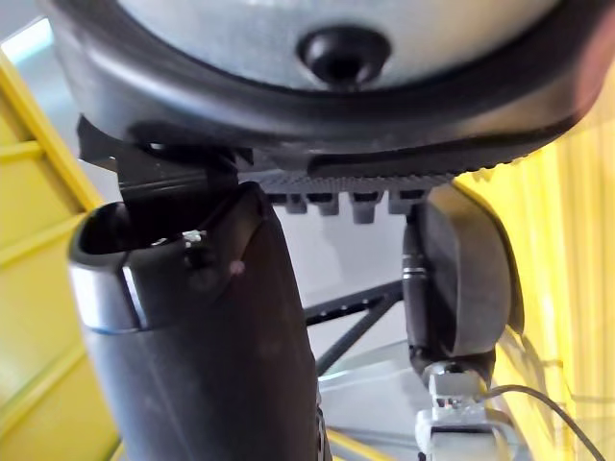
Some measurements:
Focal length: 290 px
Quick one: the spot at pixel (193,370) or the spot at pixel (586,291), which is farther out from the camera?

spot at pixel (586,291)

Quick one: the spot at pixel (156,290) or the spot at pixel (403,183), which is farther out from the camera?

spot at pixel (403,183)

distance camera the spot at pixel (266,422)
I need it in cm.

6.8

